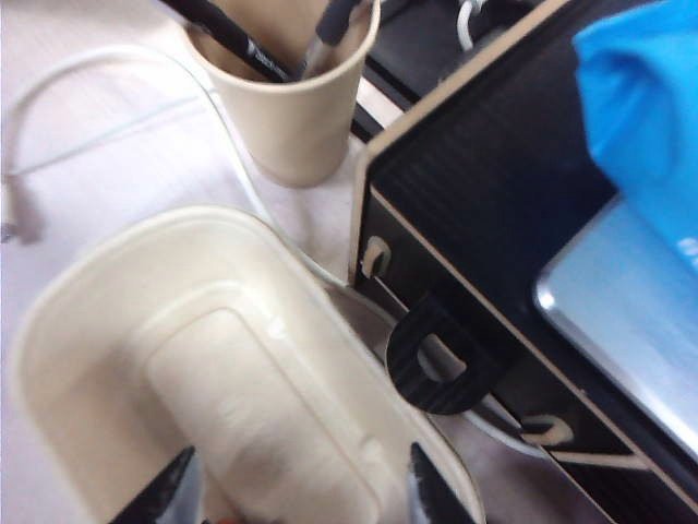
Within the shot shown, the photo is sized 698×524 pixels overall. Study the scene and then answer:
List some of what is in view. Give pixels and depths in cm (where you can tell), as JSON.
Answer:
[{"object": "beige pen cup", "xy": [289, 109], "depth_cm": 19.2}, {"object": "black shelf", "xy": [491, 218], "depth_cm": 13.8}, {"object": "white cable", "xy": [103, 52]}]

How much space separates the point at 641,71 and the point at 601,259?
1.79 inches

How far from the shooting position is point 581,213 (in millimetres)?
138

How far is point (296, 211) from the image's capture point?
0.861 feet

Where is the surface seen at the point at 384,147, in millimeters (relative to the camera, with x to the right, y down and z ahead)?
(8, -31, 136)

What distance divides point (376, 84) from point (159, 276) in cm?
16.4

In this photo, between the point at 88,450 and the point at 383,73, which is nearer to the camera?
the point at 88,450

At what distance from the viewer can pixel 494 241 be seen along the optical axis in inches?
5.38

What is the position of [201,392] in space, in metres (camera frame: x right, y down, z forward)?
(-0.071, 0.061, 0.229)

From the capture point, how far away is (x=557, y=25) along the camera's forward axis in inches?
6.10

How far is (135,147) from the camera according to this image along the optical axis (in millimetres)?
273

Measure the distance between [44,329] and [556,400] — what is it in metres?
0.19

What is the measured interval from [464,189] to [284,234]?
132 millimetres

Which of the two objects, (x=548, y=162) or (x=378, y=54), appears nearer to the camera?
(x=548, y=162)

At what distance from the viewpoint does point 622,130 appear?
12.3 centimetres

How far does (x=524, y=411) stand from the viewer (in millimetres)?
170

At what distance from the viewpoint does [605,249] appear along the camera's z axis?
0.425ft
